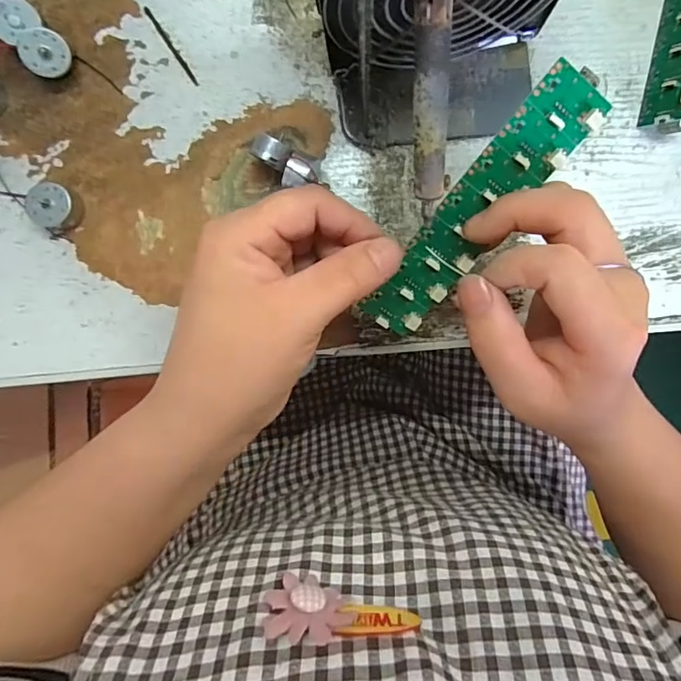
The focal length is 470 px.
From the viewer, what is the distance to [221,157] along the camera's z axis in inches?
10.61

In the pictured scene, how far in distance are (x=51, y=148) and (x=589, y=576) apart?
362 mm

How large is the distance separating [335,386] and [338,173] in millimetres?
275

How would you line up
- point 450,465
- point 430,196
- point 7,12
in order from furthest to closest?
point 450,465, point 7,12, point 430,196

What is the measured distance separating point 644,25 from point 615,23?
0.02 meters

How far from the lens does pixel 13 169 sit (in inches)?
10.89

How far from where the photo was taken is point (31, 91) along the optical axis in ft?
0.90

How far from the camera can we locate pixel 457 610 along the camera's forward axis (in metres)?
0.21

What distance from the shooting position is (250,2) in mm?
262

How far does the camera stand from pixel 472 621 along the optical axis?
205 millimetres

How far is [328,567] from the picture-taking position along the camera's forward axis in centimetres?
23.0

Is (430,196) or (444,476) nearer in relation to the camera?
(430,196)

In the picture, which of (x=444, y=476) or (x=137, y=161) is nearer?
(x=137, y=161)

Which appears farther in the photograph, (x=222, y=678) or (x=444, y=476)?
(x=444, y=476)

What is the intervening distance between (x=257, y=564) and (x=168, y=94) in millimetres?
253

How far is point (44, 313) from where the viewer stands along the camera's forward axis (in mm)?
282

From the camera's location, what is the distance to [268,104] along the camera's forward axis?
0.27 metres

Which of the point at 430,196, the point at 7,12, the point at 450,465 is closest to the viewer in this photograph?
the point at 430,196

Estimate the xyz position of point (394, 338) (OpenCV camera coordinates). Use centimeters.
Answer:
(3.2, -0.2, 26.7)

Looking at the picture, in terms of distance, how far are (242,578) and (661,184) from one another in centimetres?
30.2

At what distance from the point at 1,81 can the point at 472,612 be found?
0.37m

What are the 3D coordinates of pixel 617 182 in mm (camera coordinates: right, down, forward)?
(161, -92, 252)

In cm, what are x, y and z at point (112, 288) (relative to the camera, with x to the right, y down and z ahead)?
(-12.6, -3.1, 27.8)
